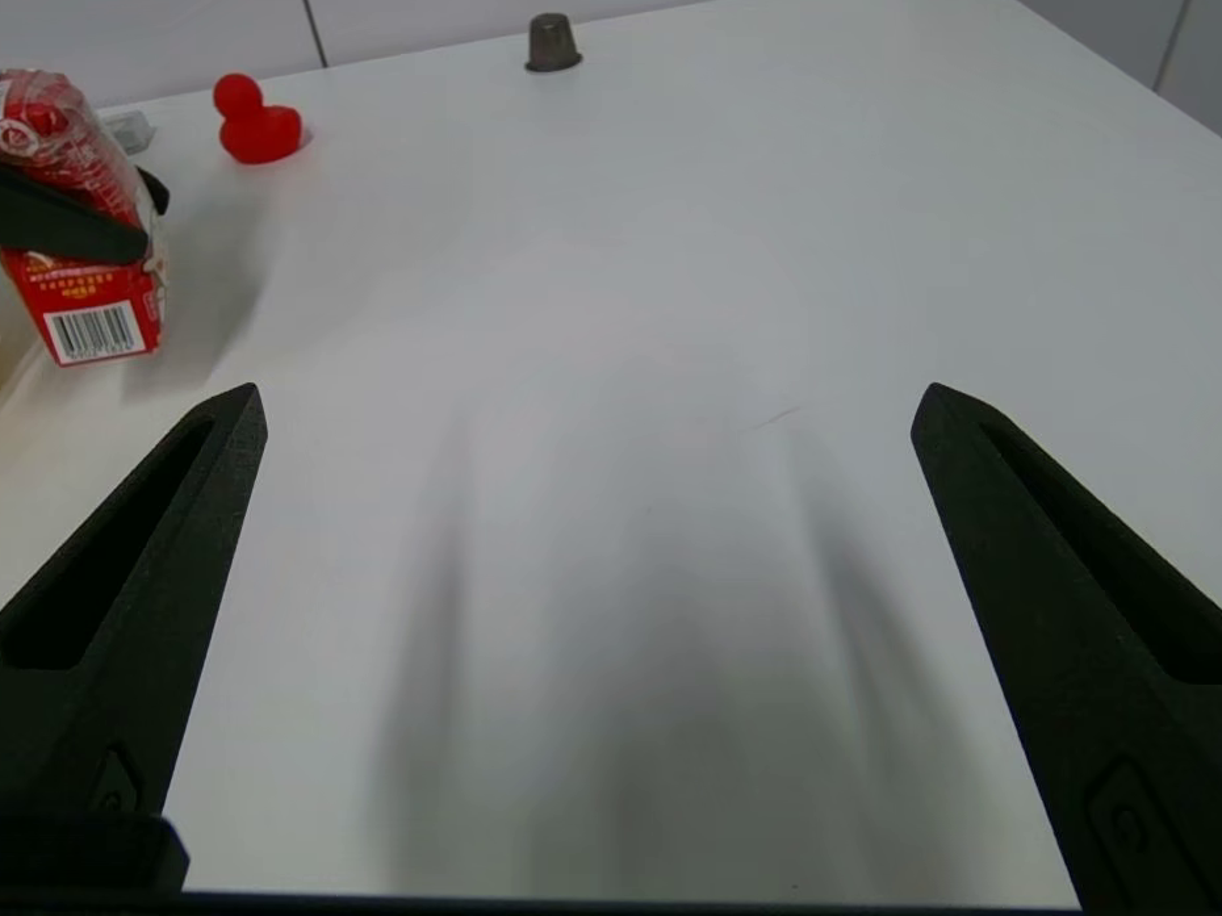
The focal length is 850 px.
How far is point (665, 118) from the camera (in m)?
0.447
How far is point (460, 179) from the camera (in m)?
0.435
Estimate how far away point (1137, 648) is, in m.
0.084
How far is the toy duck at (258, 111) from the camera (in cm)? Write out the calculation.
True span ≈ 4.9 cm
Edges: (252, 77), (267, 163)
Span in the image = √((267 − 252)² + (163 − 77)²) = 87 px
Depth = focal length × true span ÷ span in the image = 850 × 4.9 ÷ 87 = 47.9 cm
